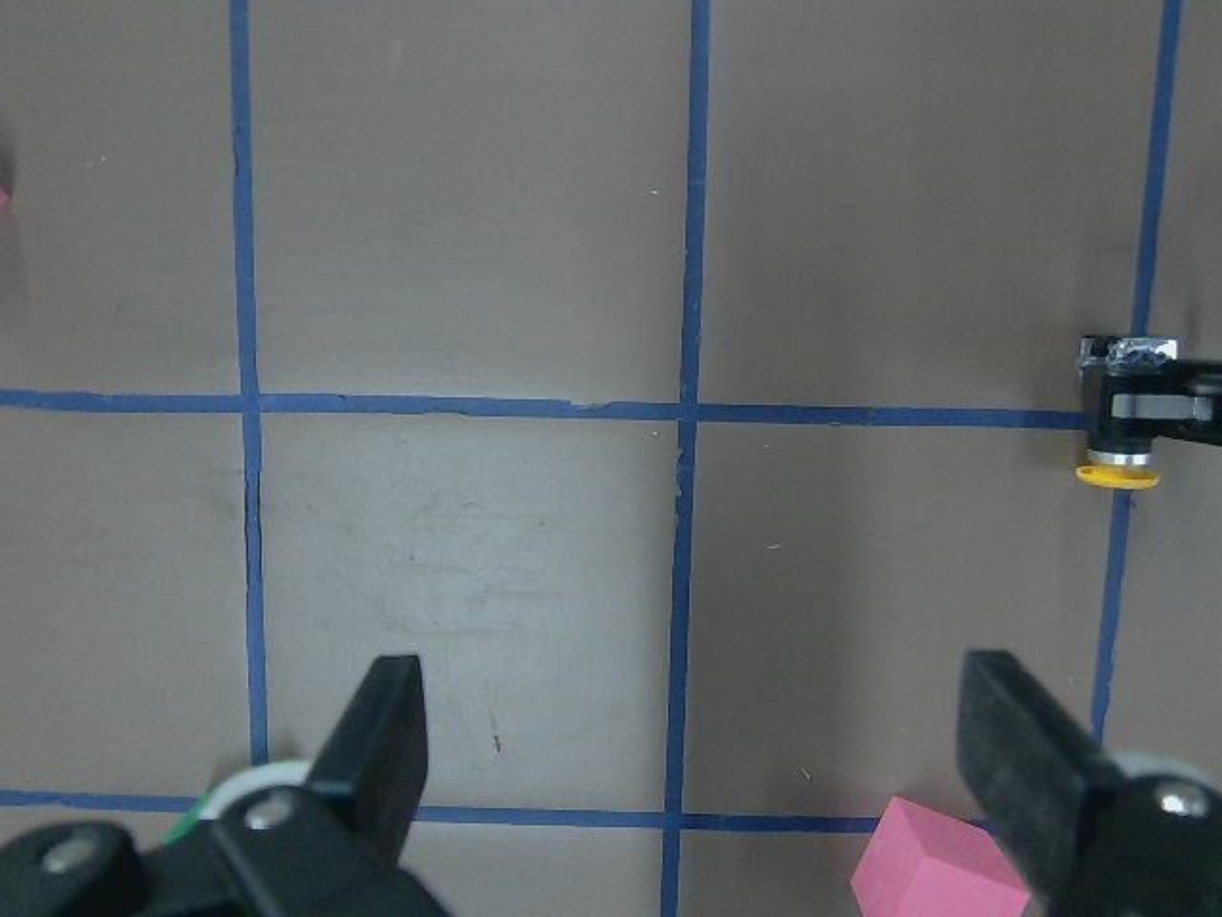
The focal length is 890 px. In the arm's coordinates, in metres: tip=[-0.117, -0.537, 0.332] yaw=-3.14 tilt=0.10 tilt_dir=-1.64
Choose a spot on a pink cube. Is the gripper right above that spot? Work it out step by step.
Pink cube: at (930, 864)
Spot straight below the gripper: (658, 460)
Gap right in the picture ≈ 0.135 m
Gap up in the picture ≈ -0.199 m
Picture right, in the arm's axes = (cos(yaw), sin(yaw)) = (cos(-3.14), sin(-3.14)) = (-1.000, -0.002)
Picture up, in the arm's axes = (-sin(yaw), cos(yaw)) = (0.002, -1.000)
Move = gap right × picture right + gap up × picture up = 0.135 × (-1.000, -0.002) + (-0.199) × (0.002, -1.000) = (-0.135, 0.199) m
New position = tip + move = (-0.117, -0.537) + (-0.135, 0.199) = (-0.252, -0.338) m
Length of the move = √((-0.135)² + 0.199²) = 0.240 m
Lined up (within 0.02 m)? 0.240 ≥ 0.02, so no
